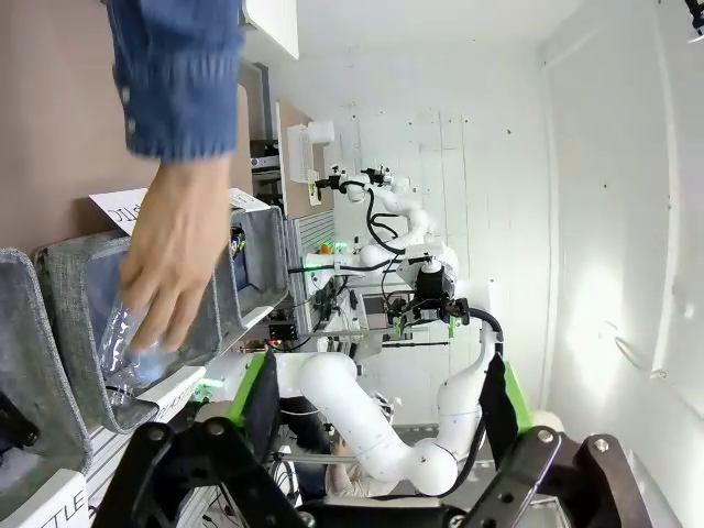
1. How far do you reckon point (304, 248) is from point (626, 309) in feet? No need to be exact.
Approx. 7 ft.
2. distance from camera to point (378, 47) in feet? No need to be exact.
Approx. 11 ft.
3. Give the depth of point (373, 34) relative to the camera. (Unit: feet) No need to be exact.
Approx. 10 ft.
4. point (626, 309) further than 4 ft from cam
Yep.
